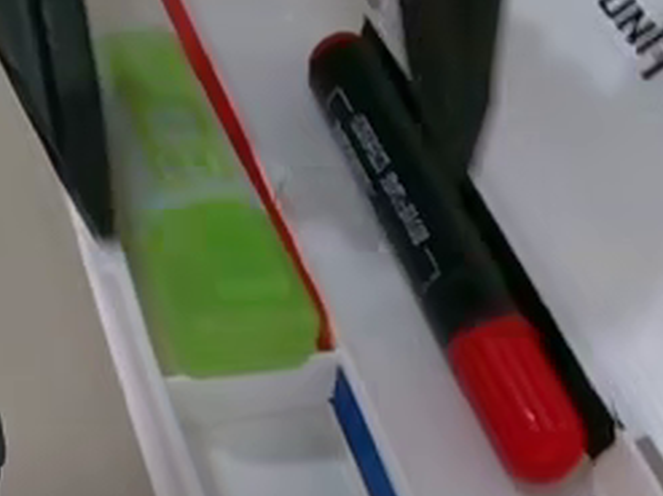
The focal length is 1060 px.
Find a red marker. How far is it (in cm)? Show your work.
Position in the image: (497, 360)
Edge pixels: (409, 276), (478, 241)
Span in the image = √((478 − 409)² + (276 − 241)²) = 77 px
Physical span ≈ 1.6 cm
Depth = focal length × physical span / span in the image = 1060 × 1.6 / 77 = 22.0 cm
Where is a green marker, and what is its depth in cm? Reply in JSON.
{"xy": [224, 298], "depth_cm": 19.3}
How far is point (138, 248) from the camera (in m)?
0.20
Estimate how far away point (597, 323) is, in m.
0.21
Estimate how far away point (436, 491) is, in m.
0.20
